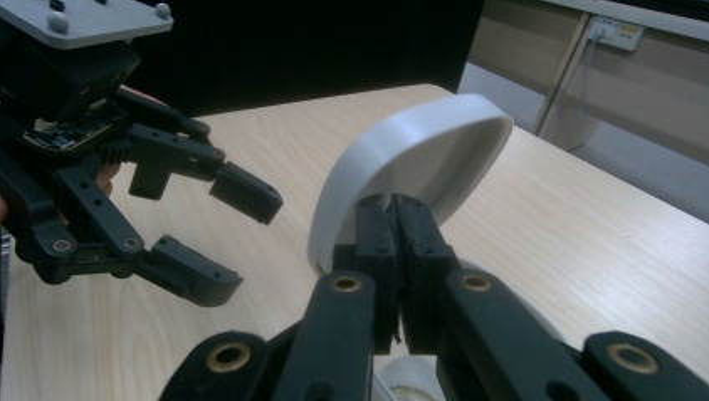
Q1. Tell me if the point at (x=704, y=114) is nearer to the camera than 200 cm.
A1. yes

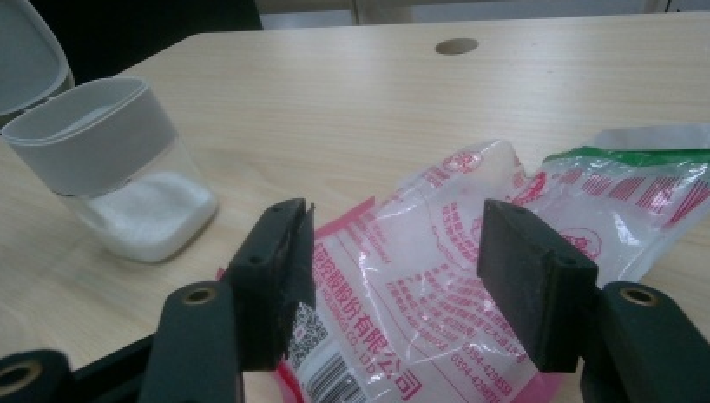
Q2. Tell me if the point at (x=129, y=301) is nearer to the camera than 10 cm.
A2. no

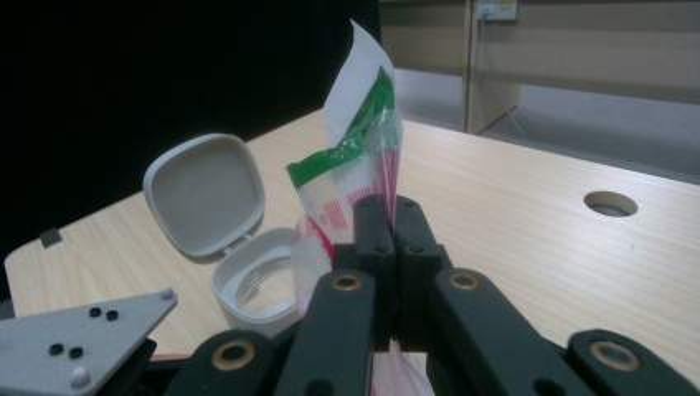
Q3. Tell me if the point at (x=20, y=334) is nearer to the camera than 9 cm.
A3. no

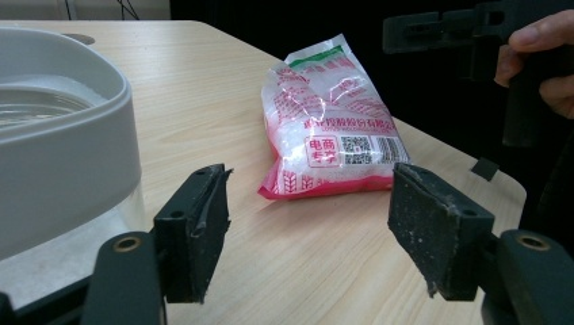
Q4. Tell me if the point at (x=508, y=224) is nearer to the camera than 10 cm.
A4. no

